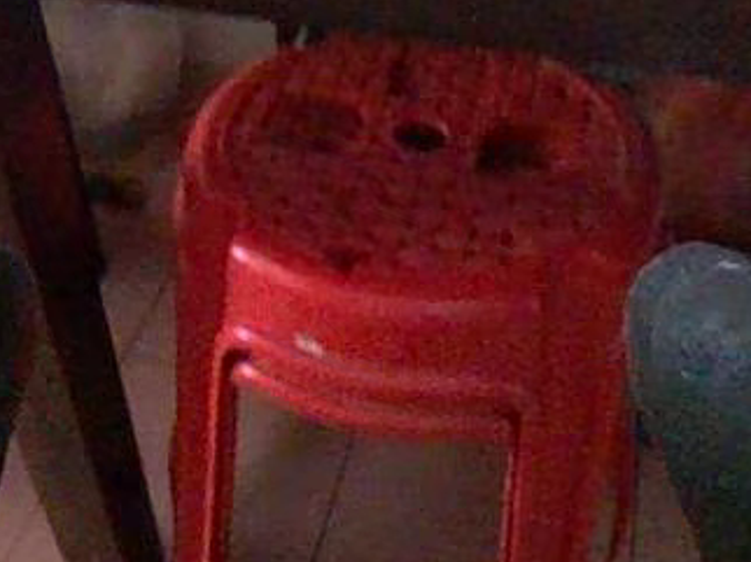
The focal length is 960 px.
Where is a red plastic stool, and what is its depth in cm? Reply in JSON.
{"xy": [418, 225], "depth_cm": 51.5}
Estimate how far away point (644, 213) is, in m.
0.529
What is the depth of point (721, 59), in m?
0.323
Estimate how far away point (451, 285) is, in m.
0.485
